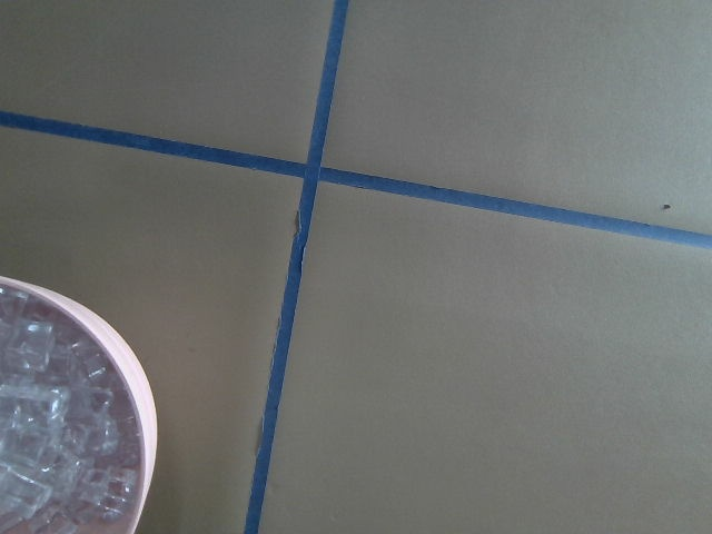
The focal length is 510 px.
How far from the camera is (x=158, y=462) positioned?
0.369 m

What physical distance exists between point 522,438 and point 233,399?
0.214m

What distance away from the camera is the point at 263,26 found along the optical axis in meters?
0.364

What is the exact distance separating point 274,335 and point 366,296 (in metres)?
0.072

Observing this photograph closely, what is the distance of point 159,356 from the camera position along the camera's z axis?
0.367 m

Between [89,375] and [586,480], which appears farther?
[586,480]

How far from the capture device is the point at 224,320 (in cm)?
36.9

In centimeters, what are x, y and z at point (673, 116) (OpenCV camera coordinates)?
(23.3, -11.0, 37.8)

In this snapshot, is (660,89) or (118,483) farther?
(660,89)

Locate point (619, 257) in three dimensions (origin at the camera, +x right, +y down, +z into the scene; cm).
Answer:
(19.3, -0.6, 37.9)

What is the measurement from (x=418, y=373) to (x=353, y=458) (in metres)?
0.079

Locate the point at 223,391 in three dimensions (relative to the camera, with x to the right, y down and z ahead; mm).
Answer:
(-97, 90, 370)

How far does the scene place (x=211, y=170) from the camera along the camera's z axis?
36.6cm

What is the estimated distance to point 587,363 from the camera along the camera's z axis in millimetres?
380

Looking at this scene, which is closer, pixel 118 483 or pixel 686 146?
pixel 118 483

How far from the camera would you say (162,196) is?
0.365 metres

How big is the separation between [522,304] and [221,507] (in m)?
0.264

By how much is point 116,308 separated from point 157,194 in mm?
86

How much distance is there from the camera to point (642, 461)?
0.384 metres

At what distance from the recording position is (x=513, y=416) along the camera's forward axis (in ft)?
1.245

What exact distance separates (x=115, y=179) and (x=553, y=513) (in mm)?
401
